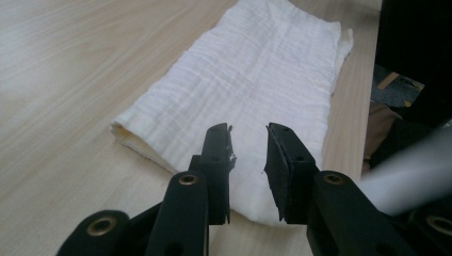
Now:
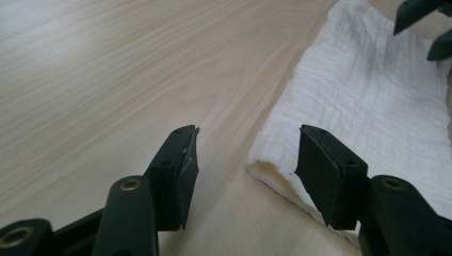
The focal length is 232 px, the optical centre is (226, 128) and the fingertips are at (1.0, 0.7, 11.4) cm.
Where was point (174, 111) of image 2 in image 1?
[76, 59]
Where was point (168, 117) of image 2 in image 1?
[72, 63]
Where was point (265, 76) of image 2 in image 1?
[162, 32]
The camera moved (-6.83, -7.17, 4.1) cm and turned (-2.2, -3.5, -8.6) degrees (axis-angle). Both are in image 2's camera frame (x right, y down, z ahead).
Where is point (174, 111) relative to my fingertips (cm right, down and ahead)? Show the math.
Same point in image 1: (76, 59)
Lens distortion: small
Without the rotation = (76, 59) rotated by (2.2, 3.5, 8.6) degrees = (106, 32)
Disparity in y = 32 − 111 = -79 px
Pixels from centre = 32 − 128 = -96 px
Depth = (focal length × move down − pixels from centre × move ahead) ÷ disparity = (232 × (-7.17) − (-96) × 4.1) ÷ (-79) = (-1663.44 − (-393.6)) ÷ (-79) = -1269.84 ÷ (-79) = 16.1 cm
Right of the camera = (x − centre x) × depth ÷ focal length = (174 − 226) × 16.1 ÷ 232 = -3.6 cm
Down from the camera = (y − centre y) × depth ÷ focal length = (111 − 128) × 16.1 ÷ 232 = -1.2 cm
From the fingertips = (right, down, depth) − fingertips = (-3.6, -1.2, 16.1) − (1.0, 0.7, 11.4) = (-4.6, -1.9, 4.7) cm
Would the fingertips close on that exact spot? no
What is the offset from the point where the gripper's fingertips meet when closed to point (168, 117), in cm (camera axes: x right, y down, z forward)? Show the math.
Same point in image 1: (72, 63)
Lens distortion: small
Without the rotation = (72, 63) rotated by (2.2, 3.5, 8.6) degrees = (101, 35)
Disparity in y = 35 − 117 = -82 px
Pixels from centre = 35 − 128 = -93 px
Depth = (focal length × move down − pixels from centre × move ahead) ÷ disparity = (232 × (-7.17) − (-93) × 4.1) ÷ (-82) = (-1663.44 − (-381.3)) ÷ (-82) = -1282.14 ÷ (-82) = 15.6 cm
Right of the camera = (x − centre x) × depth ÷ focal length = (168 − 226) × 15.6 ÷ 232 = -3.9 cm
Down from the camera = (y − centre y) × depth ÷ focal length = (117 − 128) × 15.6 ÷ 232 = -0.7 cm
From the fingertips = (right, down, depth) − fingertips = (-3.9, -0.7, 15.6) − (1.0, 0.7, 11.4) = (-4.9, -1.4, 4.2) cm
Would the fingertips close on that exact spot? no
